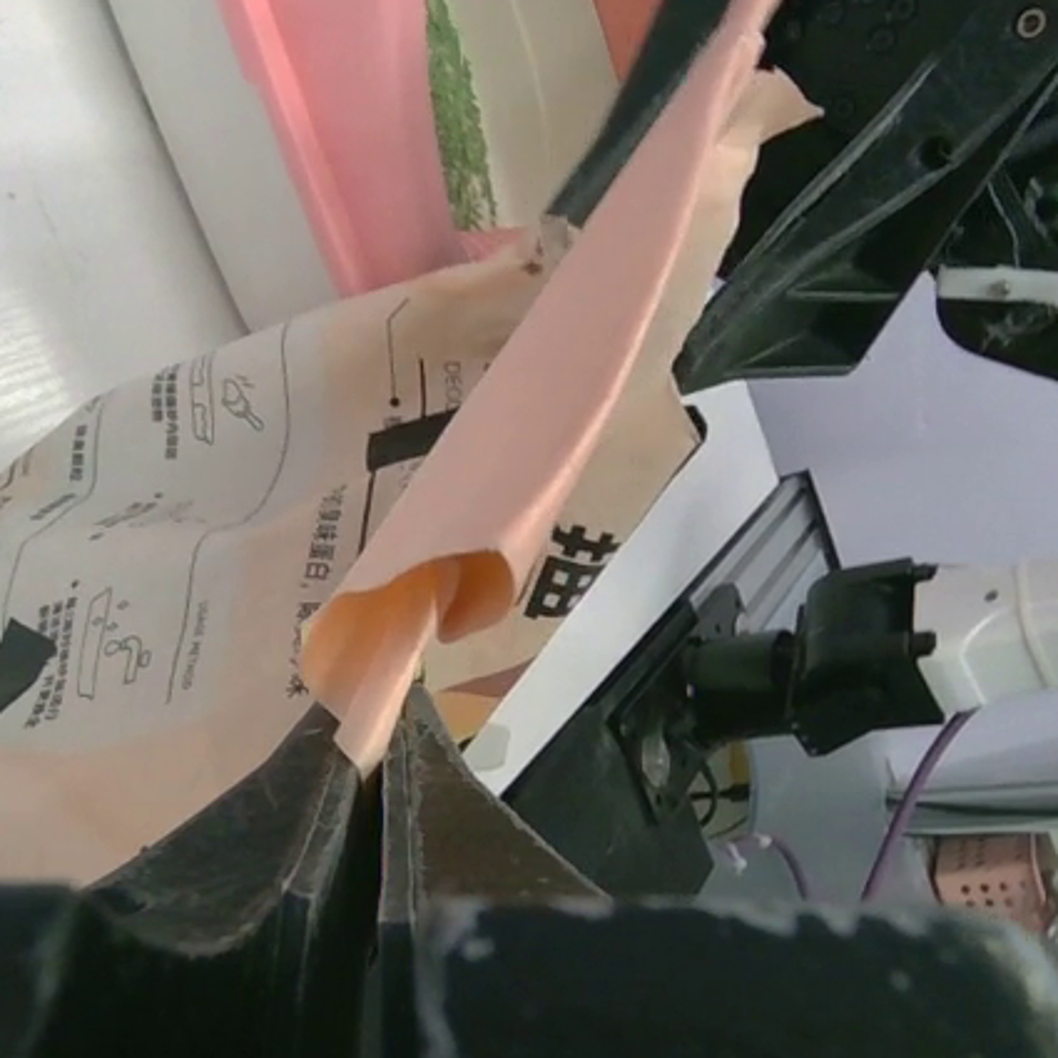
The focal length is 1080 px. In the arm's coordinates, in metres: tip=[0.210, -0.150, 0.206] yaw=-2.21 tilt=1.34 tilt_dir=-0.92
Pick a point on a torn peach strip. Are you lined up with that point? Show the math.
Torn peach strip: pixel (434, 581)
Going straight down, the gripper lands at: (92, 745)
Error right in the picture ≈ -0.006 m, ignoring height (the point only appears right of the landing spot because of the viewpoint)
Error up in the picture ≈ 0.013 m
Picture right, in the arm's axes = (cos(yaw), sin(yaw)) = (cos(-2.21), sin(-2.21)) = (-0.597, -0.803)
Picture up, in the arm's axes = (-sin(yaw), cos(yaw)) = (0.803, -0.597)
Move = error right × picture right + error up × picture up = -0.006 × (-0.597, -0.803) + 0.013 × (0.803, -0.597) = (0.014, -0.003) m
New position = tip + move = (0.210, -0.150) + (0.014, -0.003) = (0.224, -0.153) m
Distance to move = √(0.014² + (-0.003)²) = 0.014 m
Lined up (within 0.02 m)? 0.014 < 0.02, so yes
